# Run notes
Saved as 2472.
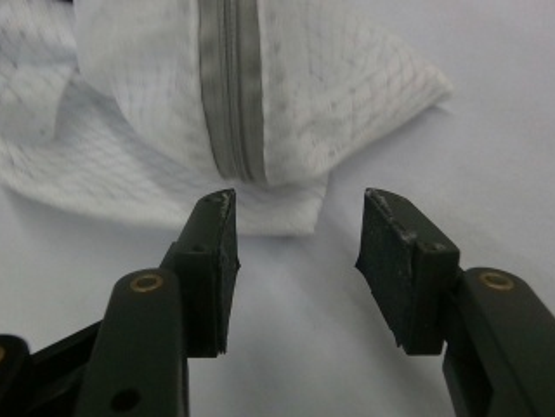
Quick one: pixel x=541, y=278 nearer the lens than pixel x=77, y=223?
Yes
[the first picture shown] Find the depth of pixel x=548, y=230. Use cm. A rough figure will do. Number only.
12
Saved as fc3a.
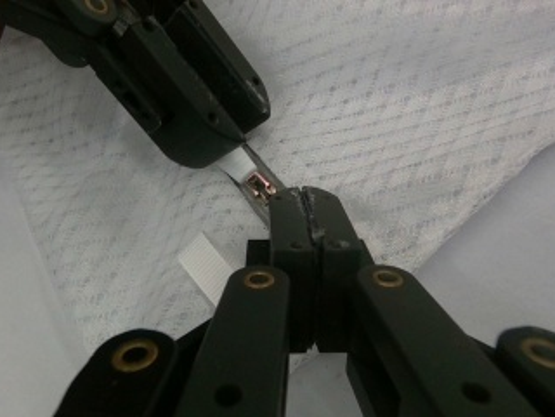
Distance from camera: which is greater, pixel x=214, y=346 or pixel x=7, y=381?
pixel x=7, y=381
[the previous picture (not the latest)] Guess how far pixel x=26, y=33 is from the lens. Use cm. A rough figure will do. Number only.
17
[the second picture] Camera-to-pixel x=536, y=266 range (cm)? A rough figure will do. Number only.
10
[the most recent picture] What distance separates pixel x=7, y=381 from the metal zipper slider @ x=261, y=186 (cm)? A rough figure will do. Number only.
10
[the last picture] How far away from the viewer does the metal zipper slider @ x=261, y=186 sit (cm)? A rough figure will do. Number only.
11
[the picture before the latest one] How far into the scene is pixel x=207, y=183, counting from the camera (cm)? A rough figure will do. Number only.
14
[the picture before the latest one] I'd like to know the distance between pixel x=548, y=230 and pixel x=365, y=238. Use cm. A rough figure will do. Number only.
7
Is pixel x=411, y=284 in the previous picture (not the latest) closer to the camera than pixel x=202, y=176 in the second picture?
Yes
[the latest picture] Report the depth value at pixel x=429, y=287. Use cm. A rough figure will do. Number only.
10
